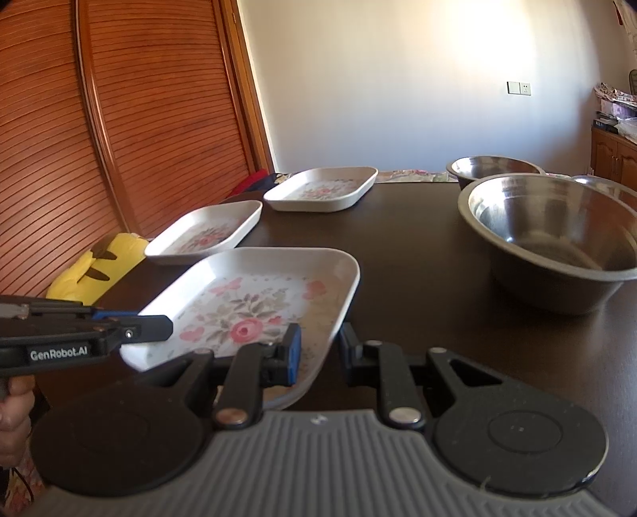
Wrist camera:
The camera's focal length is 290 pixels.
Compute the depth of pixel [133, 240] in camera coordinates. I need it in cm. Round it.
64 cm.
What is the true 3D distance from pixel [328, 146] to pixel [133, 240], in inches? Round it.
70 in.
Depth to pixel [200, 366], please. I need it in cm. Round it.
8 cm.
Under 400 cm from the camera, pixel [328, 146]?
Yes.
